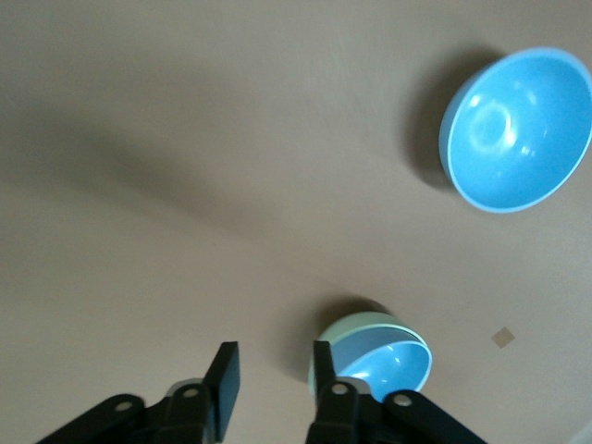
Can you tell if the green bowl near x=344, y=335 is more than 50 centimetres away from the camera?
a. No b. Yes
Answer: a. No
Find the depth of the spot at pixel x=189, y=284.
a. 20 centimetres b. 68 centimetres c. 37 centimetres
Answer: c. 37 centimetres
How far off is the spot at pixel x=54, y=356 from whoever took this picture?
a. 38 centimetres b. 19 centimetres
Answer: a. 38 centimetres
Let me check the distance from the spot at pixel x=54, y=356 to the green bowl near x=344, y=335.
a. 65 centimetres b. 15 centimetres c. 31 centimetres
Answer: c. 31 centimetres
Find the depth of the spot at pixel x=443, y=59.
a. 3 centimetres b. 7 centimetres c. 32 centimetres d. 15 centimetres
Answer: c. 32 centimetres
